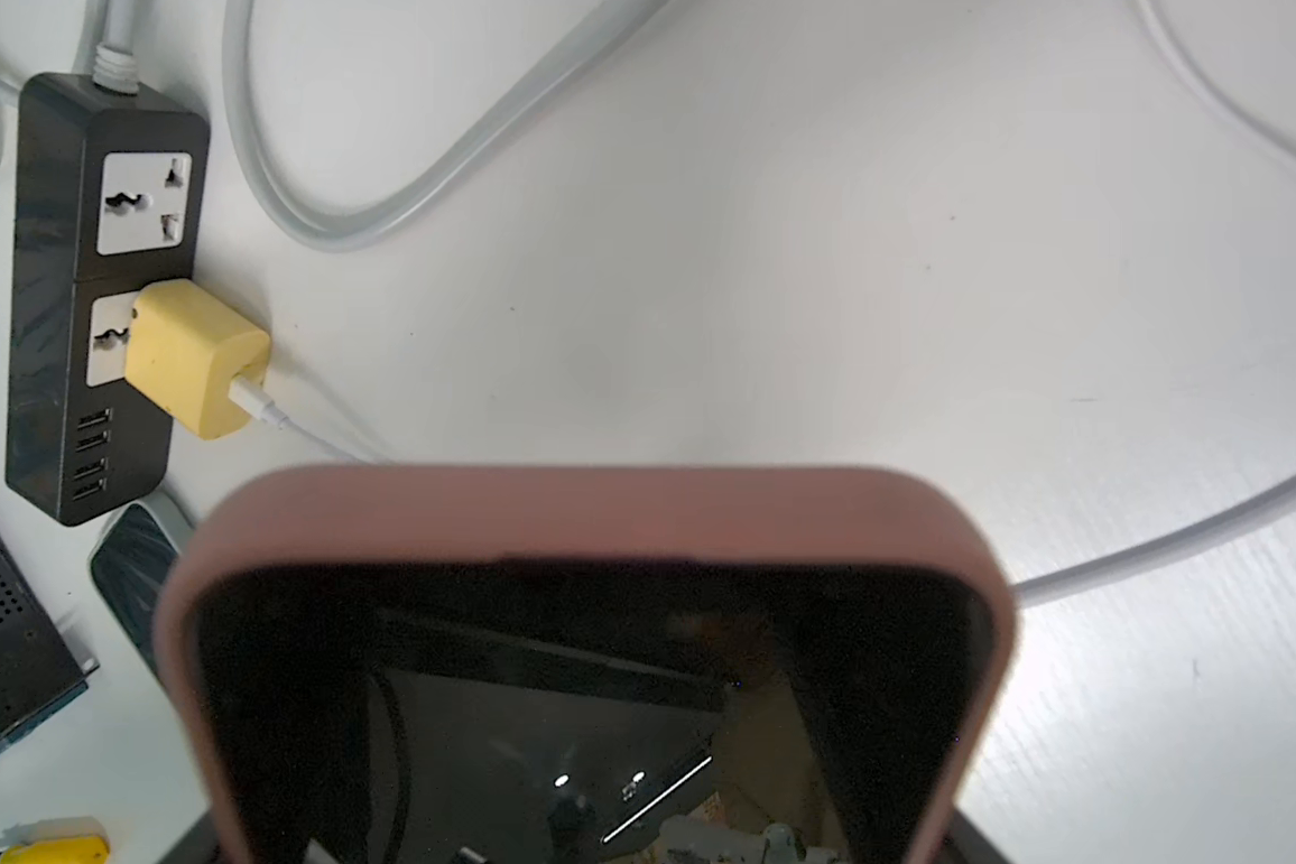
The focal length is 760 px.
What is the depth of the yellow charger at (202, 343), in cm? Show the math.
Real size ≈ 4.4 cm
Edge pixels: (160, 407), (228, 307)
Size in the image = √((228 − 160)² + (407 − 307)²) = 121 px
Depth = focal length × real size ÷ size in the image = 760 × 4.4 ÷ 121 = 27.6 cm
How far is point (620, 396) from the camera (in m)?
0.24
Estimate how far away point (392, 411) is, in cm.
27.5
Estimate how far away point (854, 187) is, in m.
0.20
